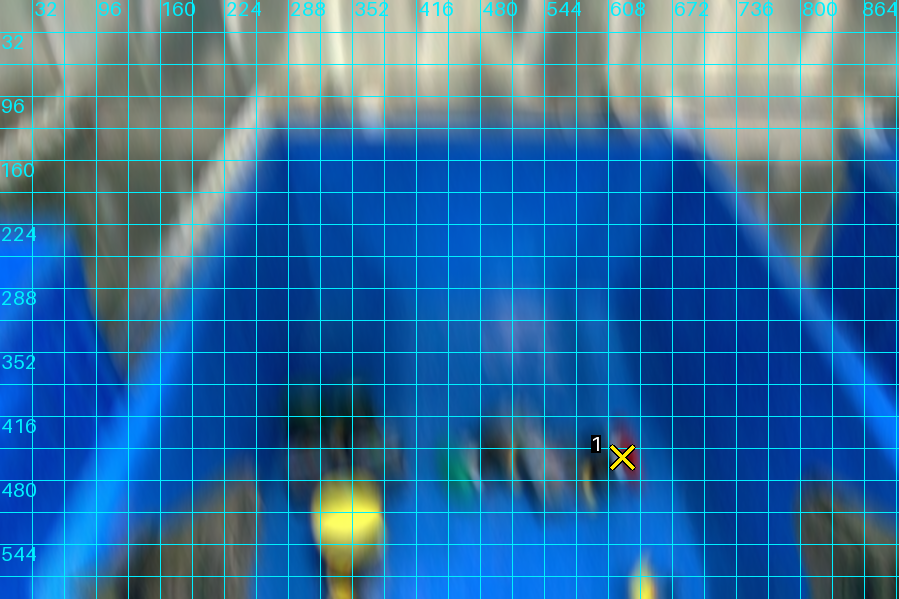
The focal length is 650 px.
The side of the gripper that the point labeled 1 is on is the right.
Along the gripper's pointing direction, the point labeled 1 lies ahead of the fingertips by 281 millimetres.
